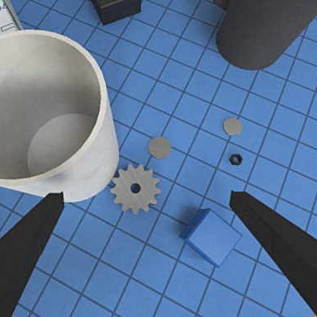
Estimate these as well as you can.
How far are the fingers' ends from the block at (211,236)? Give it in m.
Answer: approx. 0.085 m
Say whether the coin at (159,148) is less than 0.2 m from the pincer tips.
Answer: yes
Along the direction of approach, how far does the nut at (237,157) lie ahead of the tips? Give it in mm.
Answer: approx. 101 mm
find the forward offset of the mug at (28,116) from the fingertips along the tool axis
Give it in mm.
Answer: approx. 99 mm
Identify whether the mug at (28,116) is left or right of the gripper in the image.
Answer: left
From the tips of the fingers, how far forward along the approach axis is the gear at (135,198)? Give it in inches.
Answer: approx. 2.8 in
